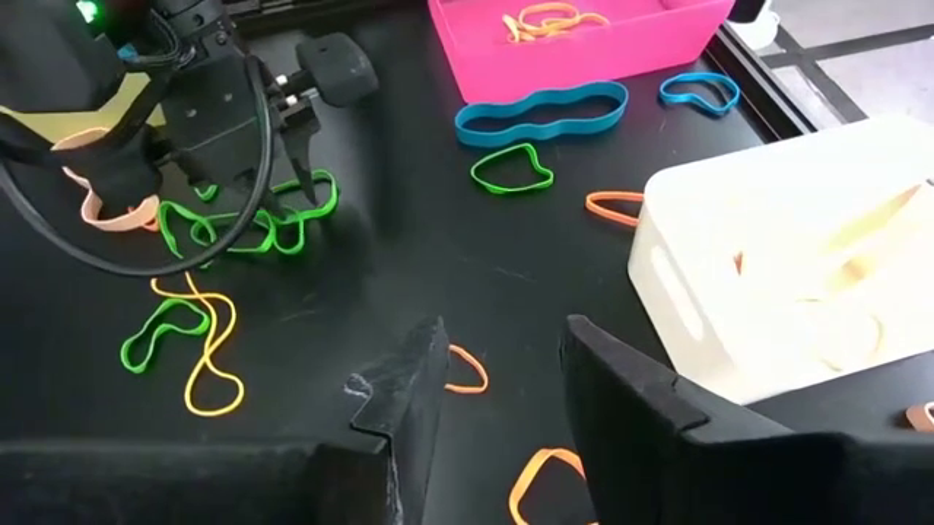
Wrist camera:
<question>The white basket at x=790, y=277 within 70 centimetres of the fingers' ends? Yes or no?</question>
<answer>Yes</answer>
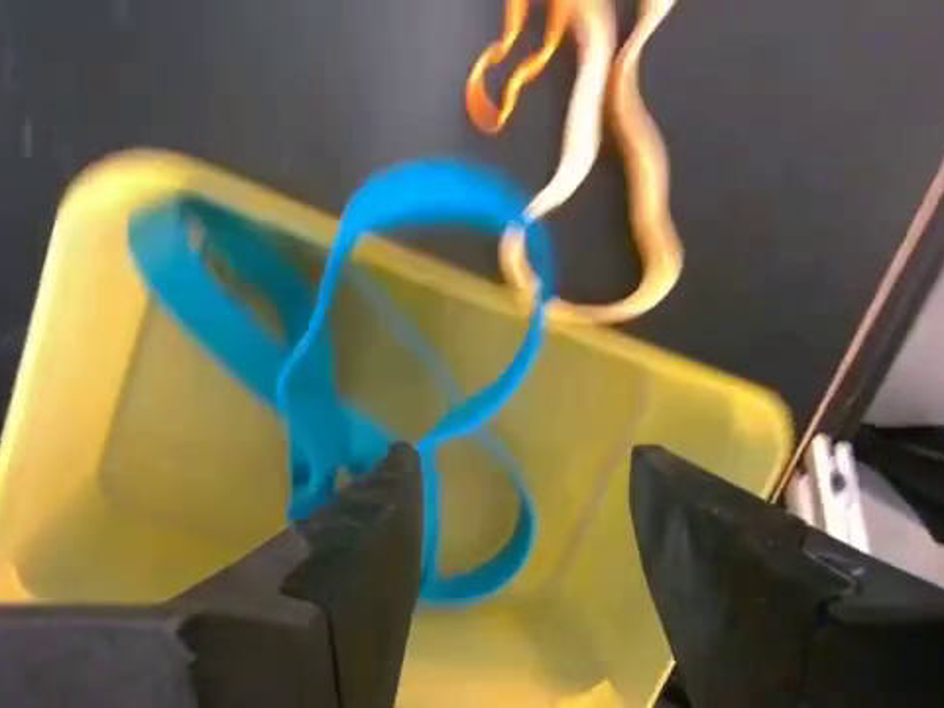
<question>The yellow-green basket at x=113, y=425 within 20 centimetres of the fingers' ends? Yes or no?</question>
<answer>Yes</answer>
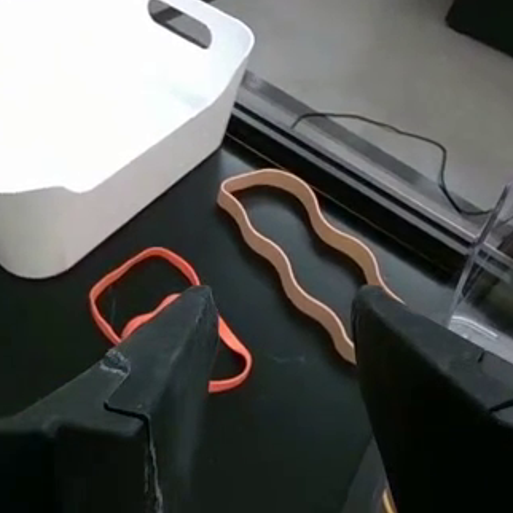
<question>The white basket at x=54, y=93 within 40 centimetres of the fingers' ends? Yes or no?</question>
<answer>Yes</answer>
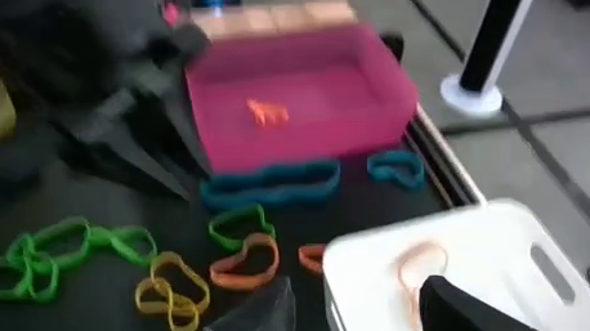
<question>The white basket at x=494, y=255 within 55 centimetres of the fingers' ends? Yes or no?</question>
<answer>Yes</answer>
